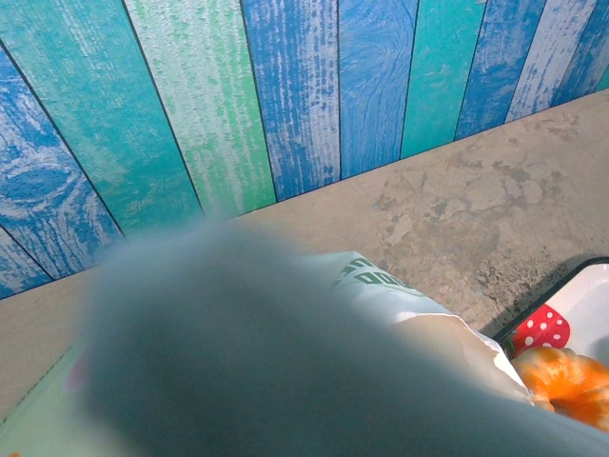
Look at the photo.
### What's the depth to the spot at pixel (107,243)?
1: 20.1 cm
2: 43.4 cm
2

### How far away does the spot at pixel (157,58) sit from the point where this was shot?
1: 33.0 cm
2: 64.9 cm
1

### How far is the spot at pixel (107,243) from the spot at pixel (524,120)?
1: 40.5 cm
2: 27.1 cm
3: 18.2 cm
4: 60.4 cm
4

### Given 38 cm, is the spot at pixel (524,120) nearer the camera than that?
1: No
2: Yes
1

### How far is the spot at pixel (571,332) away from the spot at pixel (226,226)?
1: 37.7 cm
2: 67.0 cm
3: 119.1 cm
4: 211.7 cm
1

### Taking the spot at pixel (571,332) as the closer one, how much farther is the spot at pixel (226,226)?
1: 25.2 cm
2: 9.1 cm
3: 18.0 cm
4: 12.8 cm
4

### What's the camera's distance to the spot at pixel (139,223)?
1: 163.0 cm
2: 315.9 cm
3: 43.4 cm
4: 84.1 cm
3

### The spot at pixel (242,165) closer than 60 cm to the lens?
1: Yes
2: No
1

